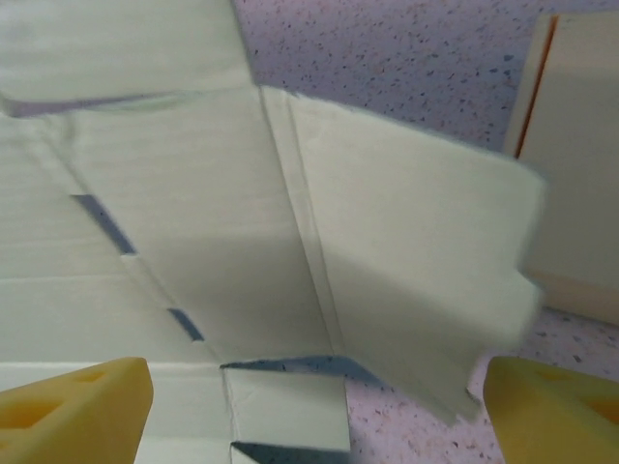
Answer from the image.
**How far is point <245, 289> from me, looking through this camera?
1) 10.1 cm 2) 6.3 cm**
1

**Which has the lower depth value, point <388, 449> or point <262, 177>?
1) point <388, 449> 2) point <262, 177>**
2

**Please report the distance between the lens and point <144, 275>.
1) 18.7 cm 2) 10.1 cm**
2

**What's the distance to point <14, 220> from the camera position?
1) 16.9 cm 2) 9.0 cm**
2

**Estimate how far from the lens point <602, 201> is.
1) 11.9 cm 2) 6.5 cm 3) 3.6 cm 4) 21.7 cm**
1

